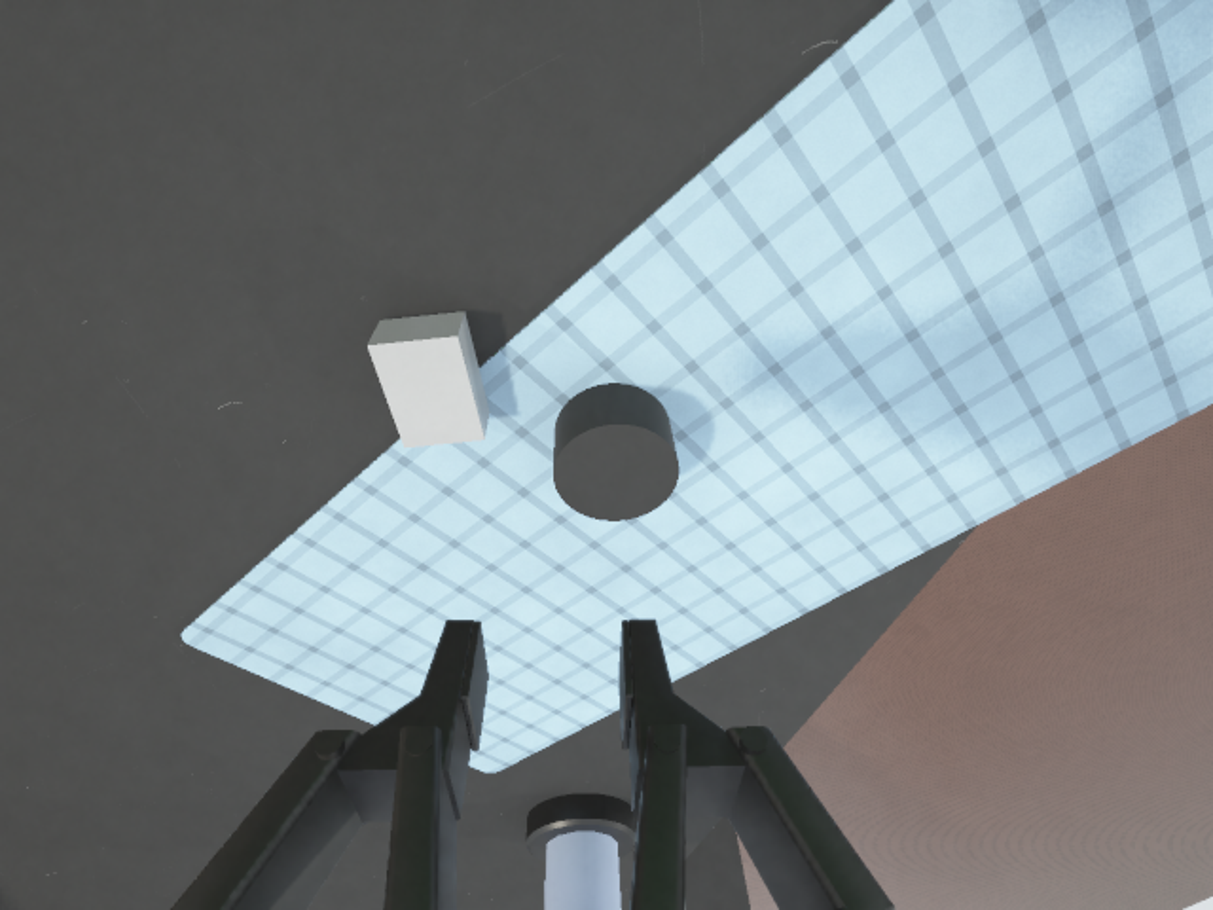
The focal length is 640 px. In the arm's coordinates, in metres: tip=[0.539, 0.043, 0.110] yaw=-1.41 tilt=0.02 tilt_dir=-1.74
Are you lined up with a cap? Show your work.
Cap: pixel (615, 454)
Spot straight below the gripper: (560, 334)
Error right in the image ≈ 0.020 m
Error up in the image ≈ -0.037 m
Image right, in the arm's axes = (cos(yaw), sin(yaw)) = (cos(-1.41), sin(-1.41)) = (0.160, -0.987)
Image up, in the arm's axes = (-sin(yaw), cos(yaw)) = (0.987, 0.160)
Move = error right · image right + error up · image up = 0.020 · (0.160, -0.987) + (-0.037) · (0.987, 0.160) = (-0.033, -0.026) m
New position = tip + move = (0.539, 0.043) + (-0.033, -0.026) = (0.506, 0.017) m
Length of the move = √((-0.033)² + (-0.026)²) = 0.042 m
Lined up (within 0.02 m)? 0.042 ≥ 0.02, so no
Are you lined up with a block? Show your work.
Block: pixel (431, 378)
Spot straight below the gripper: (560, 334)
Error right in the image ≈ -0.049 m
Error up in the image ≈ -0.007 m
Image right, in the arm's axes = (cos(yaw), sin(yaw)) = (cos(-1.41), sin(-1.41)) = (0.160, -0.987)
Image up, in the arm's axes = (-sin(yaw), cos(yaw)) = (0.987, 0.160)
Move = error right · image right + error up · image up = -0.049 · (0.160, -0.987) + (-0.007) · (0.987, 0.160) = (-0.015, 0.047) m
New position = tip + move = (0.539, 0.043) + (-0.015, 0.047) = (0.524, 0.090) m
Length of the move = √((-0.015)² + 0.047²) = 0.049 m
Lined up (within 0.02 m)? 0.049 ≥ 0.02, so no
